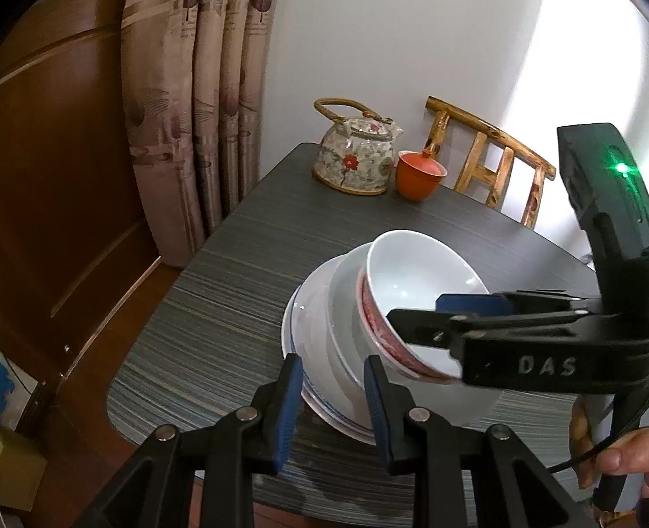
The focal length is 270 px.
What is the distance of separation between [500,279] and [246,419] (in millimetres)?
413

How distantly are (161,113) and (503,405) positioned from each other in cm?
81.7

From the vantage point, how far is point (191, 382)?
0.619ft

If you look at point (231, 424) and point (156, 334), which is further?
point (156, 334)

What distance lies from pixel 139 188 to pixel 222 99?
346 millimetres

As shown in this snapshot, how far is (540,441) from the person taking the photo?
183mm

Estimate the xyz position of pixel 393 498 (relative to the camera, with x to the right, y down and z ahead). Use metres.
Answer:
(0.053, 0.179, 0.147)

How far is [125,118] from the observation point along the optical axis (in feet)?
1.610

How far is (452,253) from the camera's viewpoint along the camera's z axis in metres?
0.197

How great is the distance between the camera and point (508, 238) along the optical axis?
17.99 inches

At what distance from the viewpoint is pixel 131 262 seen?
754mm

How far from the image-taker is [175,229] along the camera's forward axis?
74.6 cm

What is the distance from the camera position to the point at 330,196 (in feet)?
1.353

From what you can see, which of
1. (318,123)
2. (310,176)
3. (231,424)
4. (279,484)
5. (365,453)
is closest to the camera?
(231,424)

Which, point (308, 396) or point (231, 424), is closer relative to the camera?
point (231, 424)

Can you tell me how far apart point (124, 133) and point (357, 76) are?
644mm

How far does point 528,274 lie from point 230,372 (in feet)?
1.589

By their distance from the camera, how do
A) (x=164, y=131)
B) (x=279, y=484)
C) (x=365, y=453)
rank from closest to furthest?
(x=279, y=484), (x=365, y=453), (x=164, y=131)

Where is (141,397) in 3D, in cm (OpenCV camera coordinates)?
(-15.3, 10.5, 16.8)

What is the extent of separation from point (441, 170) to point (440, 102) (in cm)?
30.5

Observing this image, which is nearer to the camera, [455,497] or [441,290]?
[455,497]

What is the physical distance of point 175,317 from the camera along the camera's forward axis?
8.93 inches

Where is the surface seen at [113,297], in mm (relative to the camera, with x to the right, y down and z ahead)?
(-706, 93, 707)
